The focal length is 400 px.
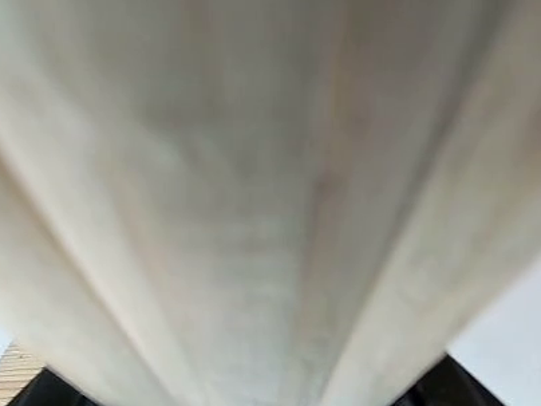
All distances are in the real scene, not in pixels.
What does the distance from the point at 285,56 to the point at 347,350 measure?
3.9cm

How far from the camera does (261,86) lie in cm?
4.2

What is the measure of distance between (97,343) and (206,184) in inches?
1.16

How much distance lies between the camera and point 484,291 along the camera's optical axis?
57mm

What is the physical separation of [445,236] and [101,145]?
0.04 meters

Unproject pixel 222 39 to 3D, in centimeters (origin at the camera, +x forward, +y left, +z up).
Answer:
(4.0, 0.4, 1.5)

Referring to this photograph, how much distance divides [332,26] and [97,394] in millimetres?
59

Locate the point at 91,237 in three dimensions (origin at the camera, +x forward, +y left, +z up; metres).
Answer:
(0.046, 0.021, -0.004)

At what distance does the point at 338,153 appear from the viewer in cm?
4.5

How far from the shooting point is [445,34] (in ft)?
0.14

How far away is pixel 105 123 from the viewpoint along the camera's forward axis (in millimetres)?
41

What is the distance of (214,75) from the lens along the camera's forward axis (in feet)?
0.14

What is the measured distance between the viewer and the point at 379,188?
4.6 cm

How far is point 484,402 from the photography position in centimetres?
5.8

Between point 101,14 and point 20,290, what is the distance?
1.27 inches

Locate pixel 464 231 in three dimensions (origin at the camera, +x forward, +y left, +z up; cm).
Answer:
(5.0, -2.3, -0.4)

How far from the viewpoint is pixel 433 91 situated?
0.04 metres
